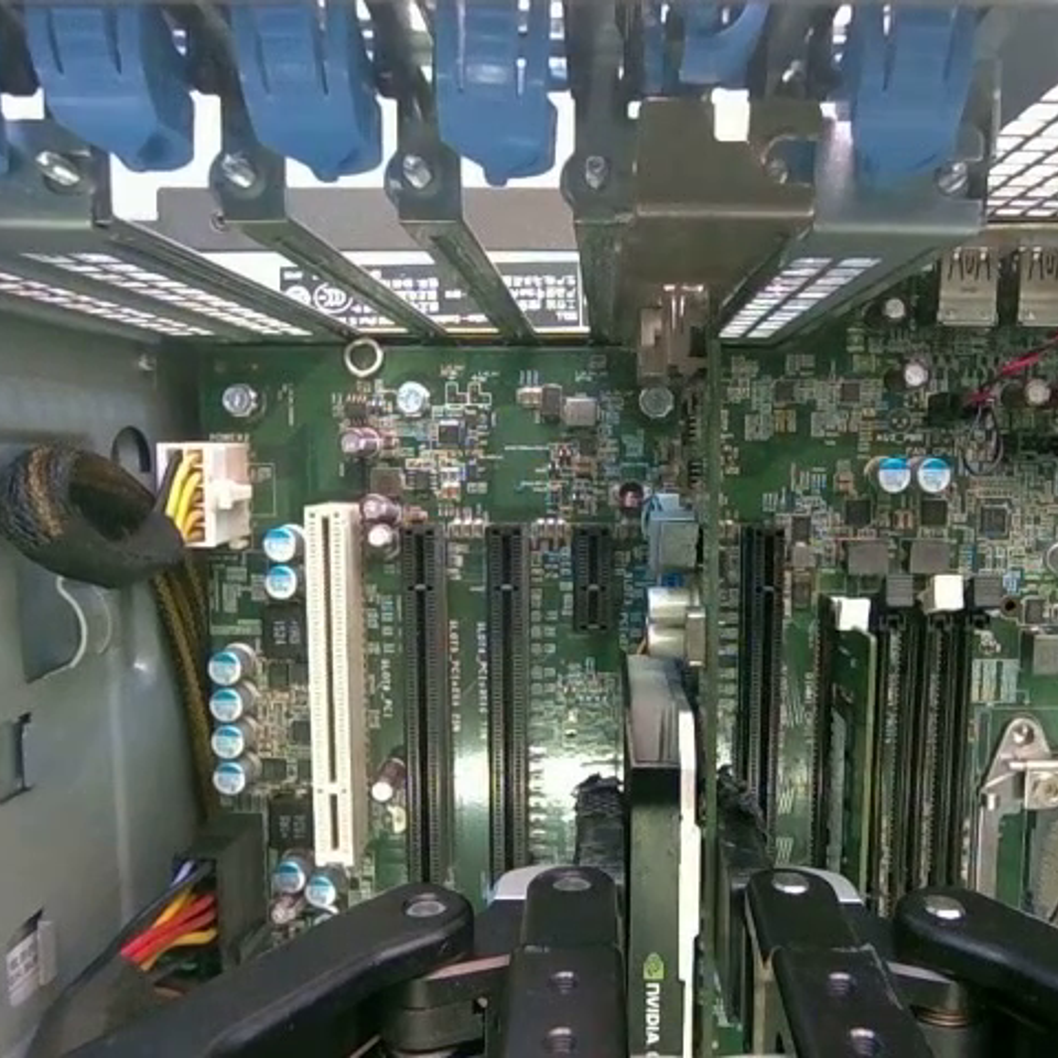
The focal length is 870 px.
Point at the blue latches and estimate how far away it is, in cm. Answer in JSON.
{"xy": [307, 91], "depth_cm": 8.4}
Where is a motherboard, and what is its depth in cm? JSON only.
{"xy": [530, 461], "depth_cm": 21.0}
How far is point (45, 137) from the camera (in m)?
0.095
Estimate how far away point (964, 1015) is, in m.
0.095
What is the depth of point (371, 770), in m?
0.215
